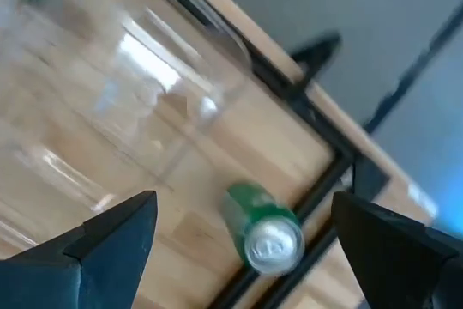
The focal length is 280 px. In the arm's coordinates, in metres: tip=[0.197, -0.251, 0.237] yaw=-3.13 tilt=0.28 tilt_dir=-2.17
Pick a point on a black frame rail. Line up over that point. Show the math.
Black frame rail: at (314, 56)
Going straight down, the gripper lands at: (196, 147)
Offset right in the picture ≈ 0.134 m
Offset up in the picture ≈ 0.108 m
Picture right, in the arm's axes = (cos(yaw), sin(yaw)) = (cos(-3.13), sin(-3.13)) = (-1.000, -0.012)
Picture up, in the arm's axes = (-sin(yaw), cos(yaw)) = (0.012, -1.000)
Move = offset right · picture right + offset up · picture up = 0.134 · (-1.000, -0.012) + 0.108 · (0.012, -1.000) = (-0.133, -0.110) m
Target = tip + move = (0.197, -0.251) + (-0.133, -0.110) = (0.064, -0.361) m
Length of the move = √((-0.133)² + (-0.110)²) = 0.173 m
Lined up to begin with (within 0.02 m)? 0.173 ≥ 0.02, so no
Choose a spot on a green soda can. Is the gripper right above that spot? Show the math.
Green soda can: at (262, 224)
Going straight down, the gripper lands at: (196, 147)
Offset right in the picture ≈ 0.048 m
Offset up in the picture ≈ -0.057 m
Picture right, in the arm's axes = (cos(yaw), sin(yaw)) = (cos(-3.13), sin(-3.13)) = (-1.000, -0.012)
Picture up, in the arm's axes = (-sin(yaw), cos(yaw)) = (0.012, -1.000)
Move = offset right · picture right + offset up · picture up = 0.048 · (-1.000, -0.012) + (-0.057) · (0.012, -1.000) = (-0.049, 0.056) m
Target = tip + move = (0.197, -0.251) + (-0.049, 0.056) = (0.148, -0.195) m
Length of the move = √((-0.049)² + 0.056²) = 0.074 m
Lined up (within 0.02 m)? 0.074 ≥ 0.02, so no
